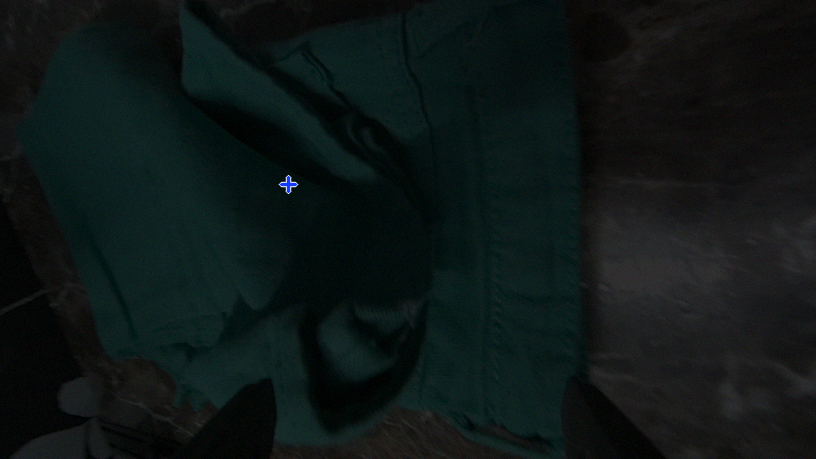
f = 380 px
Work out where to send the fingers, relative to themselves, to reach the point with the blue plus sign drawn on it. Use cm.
5.9 left, then 0.6 up, then 9.4 forward

